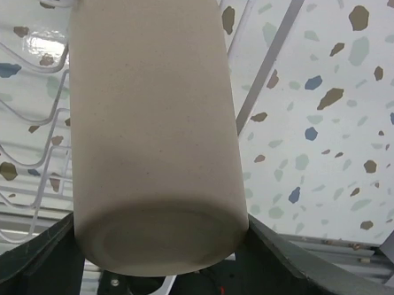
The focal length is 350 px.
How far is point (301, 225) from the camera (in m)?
0.40
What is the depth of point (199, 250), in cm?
12.8
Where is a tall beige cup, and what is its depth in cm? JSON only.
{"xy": [156, 120], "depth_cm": 11.5}
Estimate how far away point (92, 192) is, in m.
0.12
